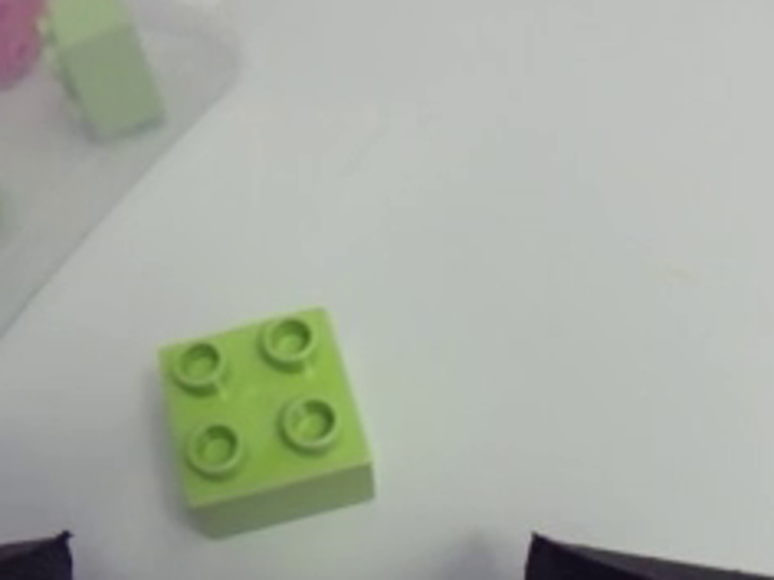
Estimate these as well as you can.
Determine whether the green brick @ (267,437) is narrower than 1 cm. nope
